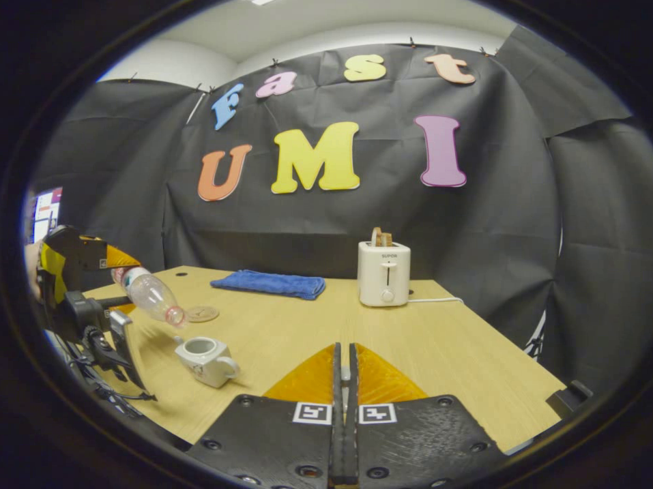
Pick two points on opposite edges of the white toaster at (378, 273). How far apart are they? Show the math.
True size ≈ 12.8 cm
Edge pixels: (357, 273), (409, 275)
Apparent size = sqrt((409 - 357)^2 + (275 - 273)^2) = 52 px
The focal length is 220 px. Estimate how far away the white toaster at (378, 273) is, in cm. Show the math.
Distance = focal length * true size / apparent size = 220 * 12.8 / 52 = 54.2 cm
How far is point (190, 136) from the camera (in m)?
0.86
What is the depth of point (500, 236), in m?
0.59
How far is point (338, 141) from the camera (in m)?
0.72
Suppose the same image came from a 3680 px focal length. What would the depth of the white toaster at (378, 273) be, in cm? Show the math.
Distance = focal length * true size / apparent size = 3680 * 12.8 / 52 = 905.8 cm
